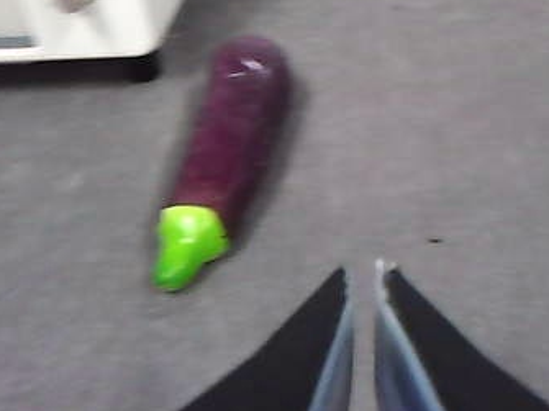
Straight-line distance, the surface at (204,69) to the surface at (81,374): 225 mm.
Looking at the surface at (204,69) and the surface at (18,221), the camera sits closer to the surface at (18,221).
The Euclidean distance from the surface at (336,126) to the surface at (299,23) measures 134 mm.
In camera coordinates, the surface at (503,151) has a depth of 357 mm.
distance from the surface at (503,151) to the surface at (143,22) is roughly 206 mm
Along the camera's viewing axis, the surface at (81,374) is 281 mm out.
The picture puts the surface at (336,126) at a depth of 390 mm.
